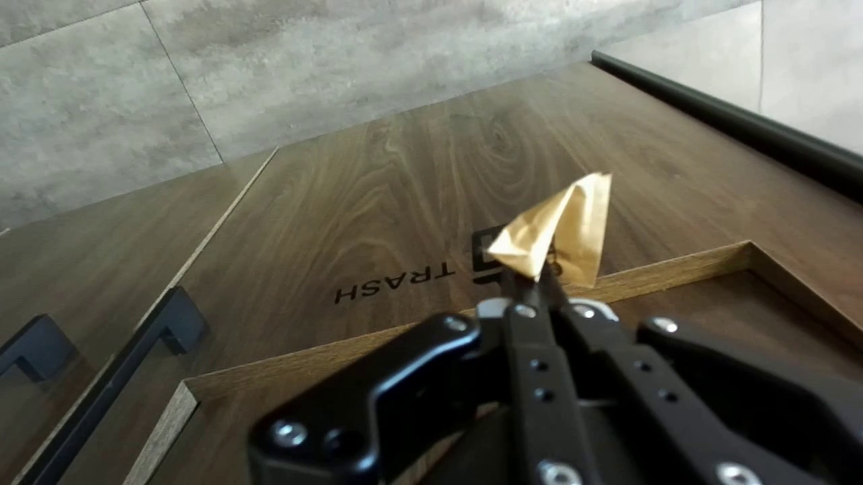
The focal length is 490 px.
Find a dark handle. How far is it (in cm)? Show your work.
Location: (37, 349)
Endpoints: (14, 334), (52, 375)
Size in pixels = √((52 − 14)² + (375 − 334)²) = 56 px
Physical size ≈ 3.8 cm
Depth = focal length × physical size ÷ size in pixels = 490 × 3.8 ÷ 56 = 33.2 cm
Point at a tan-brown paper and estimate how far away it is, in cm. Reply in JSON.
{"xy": [561, 226], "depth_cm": 15.6}
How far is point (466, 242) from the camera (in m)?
0.353
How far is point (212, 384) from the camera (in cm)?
30.4
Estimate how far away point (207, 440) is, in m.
0.274
